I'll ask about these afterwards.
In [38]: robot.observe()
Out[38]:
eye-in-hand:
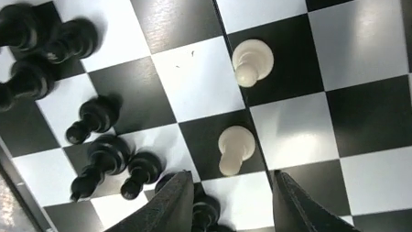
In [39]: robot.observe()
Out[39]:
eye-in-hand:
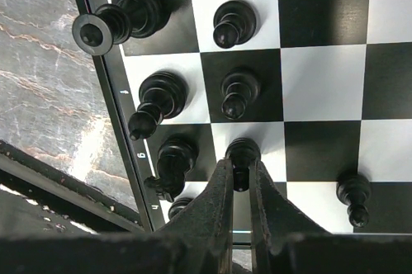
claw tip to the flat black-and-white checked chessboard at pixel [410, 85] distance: 2.9 inches
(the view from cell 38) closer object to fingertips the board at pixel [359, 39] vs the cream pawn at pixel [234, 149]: the cream pawn
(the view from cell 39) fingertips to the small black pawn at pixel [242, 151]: 0.4 inches
